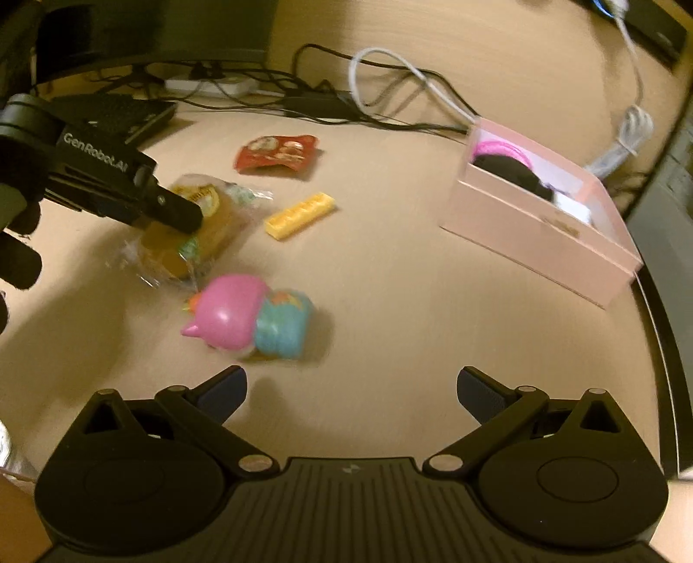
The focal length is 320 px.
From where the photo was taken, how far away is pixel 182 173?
0.910 feet

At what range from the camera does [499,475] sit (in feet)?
0.167

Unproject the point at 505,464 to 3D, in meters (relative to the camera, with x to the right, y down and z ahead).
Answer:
(0.032, 0.033, 0.053)

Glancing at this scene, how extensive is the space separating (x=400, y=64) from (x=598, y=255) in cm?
35.7

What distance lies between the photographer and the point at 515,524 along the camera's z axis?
0.125 feet

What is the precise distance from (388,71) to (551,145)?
0.258 m

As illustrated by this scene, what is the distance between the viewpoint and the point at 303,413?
0.158m

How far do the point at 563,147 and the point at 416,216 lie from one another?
299 millimetres

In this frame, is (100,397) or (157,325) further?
(157,325)

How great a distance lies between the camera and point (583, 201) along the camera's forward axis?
0.337 m

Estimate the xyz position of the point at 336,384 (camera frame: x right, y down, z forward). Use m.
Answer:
(-0.005, 0.045, 0.171)

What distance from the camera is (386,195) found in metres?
0.293

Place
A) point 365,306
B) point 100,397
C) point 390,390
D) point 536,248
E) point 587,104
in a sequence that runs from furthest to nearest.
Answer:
point 587,104
point 536,248
point 365,306
point 390,390
point 100,397

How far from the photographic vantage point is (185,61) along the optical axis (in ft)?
1.020

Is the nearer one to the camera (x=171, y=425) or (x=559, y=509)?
(x=559, y=509)

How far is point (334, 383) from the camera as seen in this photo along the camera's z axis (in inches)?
6.75

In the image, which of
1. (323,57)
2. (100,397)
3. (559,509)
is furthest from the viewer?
(323,57)

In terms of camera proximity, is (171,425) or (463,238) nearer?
(171,425)

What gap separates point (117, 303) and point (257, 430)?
12.8cm

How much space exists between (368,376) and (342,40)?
459mm

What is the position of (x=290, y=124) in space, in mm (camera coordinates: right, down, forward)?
(-72, -227, 373)

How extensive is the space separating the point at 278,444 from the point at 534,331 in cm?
19.4

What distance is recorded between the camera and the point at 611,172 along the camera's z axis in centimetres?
31.3
